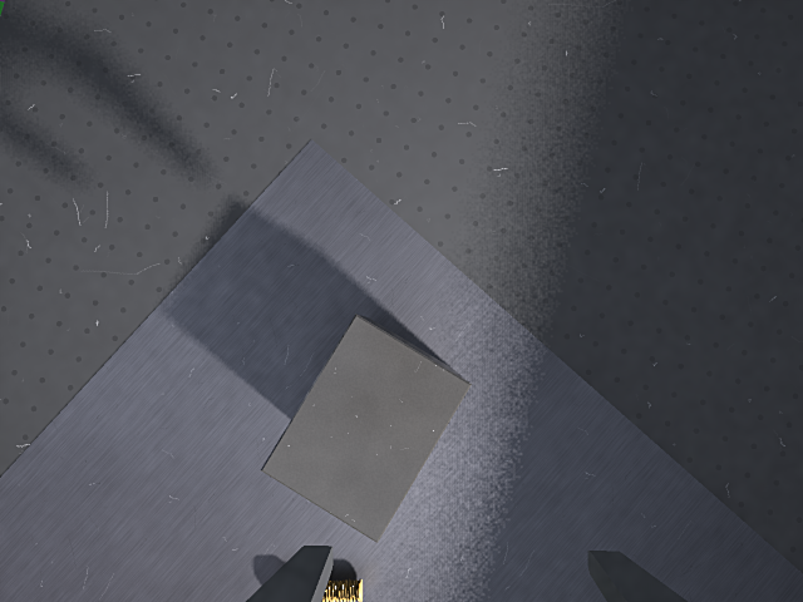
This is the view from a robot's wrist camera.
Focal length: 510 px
How far is the box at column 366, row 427 in front of your fingers, counting only the direction they point? Report lengths in cm. Answer in a sentence.
Moving straight along its axis, the tool tip reaches the level of the box after 8.8 cm.

left/right + up/down from the tool axis to the box
Report lengths in cm. Answer in a sentence.
Pointing the fingers straight at the box calls for a shift of 3.2 cm to the left and 1.1 cm up.

If the hand keeps moving straight where it points, how far until the fingertips are level with pixel column 394, row 146? Report lengths in cm. Answer in a sentence.
Counting only the direction the gripper points, pixel column 394, row 146 is ahead of the jaw tips by 18.5 cm.

What's the distance from the claw tips to pixel column 516, row 84? Report lengths in cm. Answer in a sentence.
The straight-line distance between the gripper tips and pixel column 516, row 84 is 28.0 cm.

Lateral offset, tool tip to pixel column 394, row 146? Report lengths in cm. Answer in a sentence.
With respect to the gripper tips, the lateral displacement of pixel column 394, row 146 is 2.5 cm to the left.

Give the vertical distance between the gripper's pointing direction and pixel column 443, row 168 in the hand-mounted camera view. Report lengths in cm. Answer in a sentence.
According to the wrist camera, pixel column 443, row 168 sits relative to the claw's center line at 14.8 cm up.

What's the forward offset of pixel column 443, row 168 from the fingertips along the tool axis? Report lengths in cm. Answer in a sentence.
Along where the gripper points, the separation between its tips and pixel column 443, row 168 is 18.5 cm.

